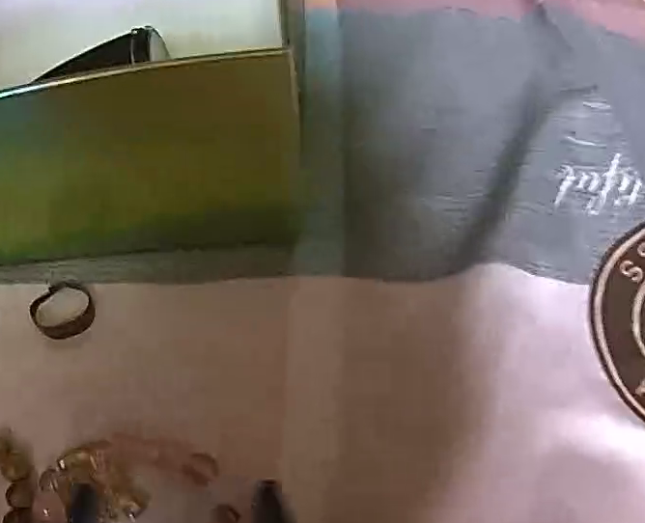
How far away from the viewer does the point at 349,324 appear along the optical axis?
0.564 feet

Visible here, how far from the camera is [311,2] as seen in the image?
27.4 centimetres

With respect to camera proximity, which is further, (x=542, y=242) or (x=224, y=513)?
(x=542, y=242)

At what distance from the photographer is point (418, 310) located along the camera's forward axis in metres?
0.17

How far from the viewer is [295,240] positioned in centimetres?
18.9

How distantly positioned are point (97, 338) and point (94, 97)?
7.5 centimetres

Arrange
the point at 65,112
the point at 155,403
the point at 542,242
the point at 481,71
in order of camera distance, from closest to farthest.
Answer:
the point at 65,112 → the point at 155,403 → the point at 542,242 → the point at 481,71

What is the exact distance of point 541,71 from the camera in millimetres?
239

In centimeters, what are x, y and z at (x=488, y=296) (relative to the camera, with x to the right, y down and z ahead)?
(5.0, 0.9, 17.4)

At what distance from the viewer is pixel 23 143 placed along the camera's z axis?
0.460 feet

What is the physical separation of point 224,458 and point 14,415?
0.07 m

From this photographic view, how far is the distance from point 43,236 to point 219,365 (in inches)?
2.78

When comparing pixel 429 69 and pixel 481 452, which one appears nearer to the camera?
pixel 481 452

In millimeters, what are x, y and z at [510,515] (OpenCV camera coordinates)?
(52, 63, 140)

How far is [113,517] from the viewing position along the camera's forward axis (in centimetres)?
13.7

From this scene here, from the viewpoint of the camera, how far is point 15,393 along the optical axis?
0.517 ft

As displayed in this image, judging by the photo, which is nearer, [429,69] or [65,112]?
[65,112]

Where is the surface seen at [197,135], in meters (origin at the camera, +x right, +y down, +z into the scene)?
(-0.031, -0.032, 0.147)

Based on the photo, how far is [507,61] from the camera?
0.24 meters

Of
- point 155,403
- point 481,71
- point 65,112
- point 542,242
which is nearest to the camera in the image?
point 65,112

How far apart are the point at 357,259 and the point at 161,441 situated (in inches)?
3.17

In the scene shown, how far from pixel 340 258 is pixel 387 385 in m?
0.04

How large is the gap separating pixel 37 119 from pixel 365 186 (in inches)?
4.30
